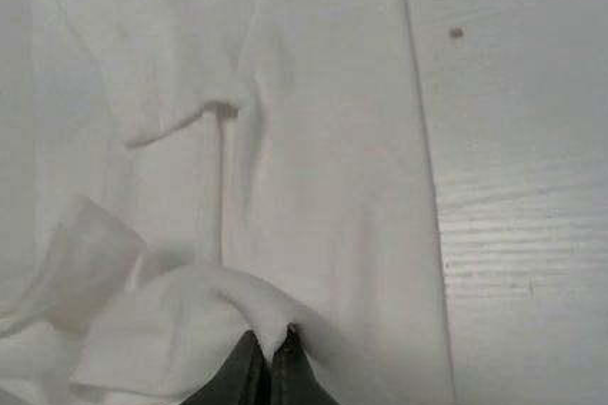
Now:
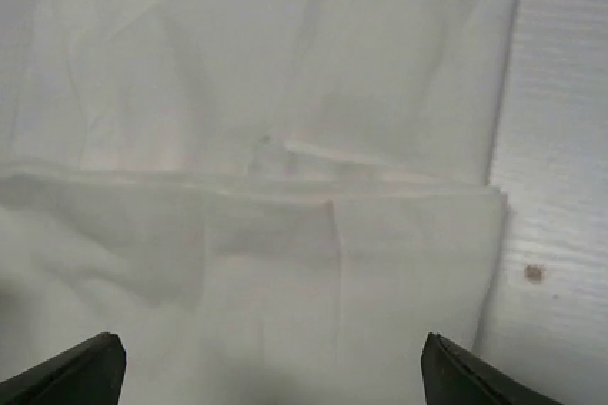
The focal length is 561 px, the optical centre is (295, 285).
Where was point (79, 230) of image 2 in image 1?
[109, 137]
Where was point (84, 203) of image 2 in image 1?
[108, 115]
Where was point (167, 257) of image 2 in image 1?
[187, 125]
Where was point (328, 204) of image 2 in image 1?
[299, 38]
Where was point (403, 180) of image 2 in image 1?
[347, 1]
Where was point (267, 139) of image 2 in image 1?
[240, 14]
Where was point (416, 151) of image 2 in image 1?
out of view
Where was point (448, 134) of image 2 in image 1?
out of view
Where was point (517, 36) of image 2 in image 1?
out of view
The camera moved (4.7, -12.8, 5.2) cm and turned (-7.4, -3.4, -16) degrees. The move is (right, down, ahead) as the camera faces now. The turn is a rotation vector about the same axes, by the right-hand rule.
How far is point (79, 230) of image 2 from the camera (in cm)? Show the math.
Same point in image 1: (109, 137)
Lens distortion: small
Corrected for the turn = (109, 137) rotated by (7.4, 3.4, 16) degrees = (196, 17)
Shift in y = 17 − 230 = -213 px
Pixels from centre = 17 − 285 = -268 px
Depth = (focal length × move down − pixels from centre × move ahead) ÷ shift = (561 × (-12.8) − (-268) × 5.2) ÷ (-213) = (-7180.8 − (-1393.6)) ÷ (-213) = -5787.2 ÷ (-213) = 27.2 cm
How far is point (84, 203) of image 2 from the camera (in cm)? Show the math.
Same point in image 1: (108, 115)
Lens distortion: small
Corrected for the turn = (108, 115) rotated by (7.4, 3.4, 16) degrees = (201, -7)
Shift in y = -7 − 203 = -210 px
Pixels from centre = -7 − 285 = -292 px
Depth = (focal length × move down − pixels from centre × move ahead) ÷ shift = (561 × (-12.8) − (-292) × 5.2) ÷ (-210) = (-7180.8 − (-1518.4)) ÷ (-210) = -5662.4 ÷ (-210) = 27.0 cm
